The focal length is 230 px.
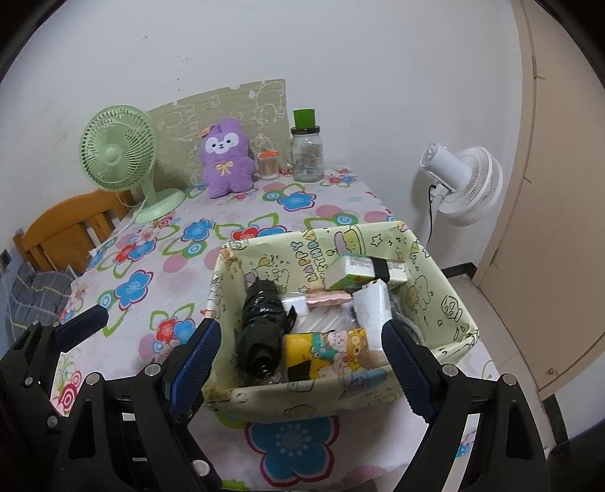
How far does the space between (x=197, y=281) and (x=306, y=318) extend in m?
0.201

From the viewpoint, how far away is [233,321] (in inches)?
7.70

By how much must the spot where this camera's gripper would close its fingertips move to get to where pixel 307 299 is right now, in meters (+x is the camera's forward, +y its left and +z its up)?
(0.084, -0.005, -0.001)

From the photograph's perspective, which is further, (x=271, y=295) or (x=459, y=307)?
(x=271, y=295)

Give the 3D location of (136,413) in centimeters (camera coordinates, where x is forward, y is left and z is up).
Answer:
(4.6, 5.0, -4.7)

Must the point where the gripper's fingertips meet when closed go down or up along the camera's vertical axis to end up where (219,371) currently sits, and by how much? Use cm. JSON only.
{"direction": "down", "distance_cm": 4.0}

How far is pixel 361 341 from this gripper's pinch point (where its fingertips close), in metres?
0.081

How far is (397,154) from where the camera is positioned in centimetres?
69.0

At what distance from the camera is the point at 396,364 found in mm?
91

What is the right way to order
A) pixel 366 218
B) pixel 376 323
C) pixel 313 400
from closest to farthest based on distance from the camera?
1. pixel 313 400
2. pixel 376 323
3. pixel 366 218

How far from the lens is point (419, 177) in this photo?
2.469 ft

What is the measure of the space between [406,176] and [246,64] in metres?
0.650

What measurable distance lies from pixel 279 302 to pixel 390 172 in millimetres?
700

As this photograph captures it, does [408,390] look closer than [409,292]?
Yes

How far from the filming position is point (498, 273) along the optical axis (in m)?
0.932

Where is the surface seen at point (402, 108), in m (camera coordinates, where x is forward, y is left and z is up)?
(0.583, -0.329, 0.487)

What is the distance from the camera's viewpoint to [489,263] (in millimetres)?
997

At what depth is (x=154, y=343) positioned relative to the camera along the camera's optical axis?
24.8 centimetres

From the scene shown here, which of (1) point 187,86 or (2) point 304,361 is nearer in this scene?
(2) point 304,361

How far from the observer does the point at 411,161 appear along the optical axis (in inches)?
27.84

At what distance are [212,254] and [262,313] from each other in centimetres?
21.7

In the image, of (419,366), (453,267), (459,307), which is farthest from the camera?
(453,267)

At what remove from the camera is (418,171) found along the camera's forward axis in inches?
28.99

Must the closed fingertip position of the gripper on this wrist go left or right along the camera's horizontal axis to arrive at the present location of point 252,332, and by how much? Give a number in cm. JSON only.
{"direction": "left", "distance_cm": 3.6}

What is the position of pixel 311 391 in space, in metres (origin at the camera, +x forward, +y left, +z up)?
(0.116, -0.006, -0.074)

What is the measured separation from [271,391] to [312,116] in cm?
54.8

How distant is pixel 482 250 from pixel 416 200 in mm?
702
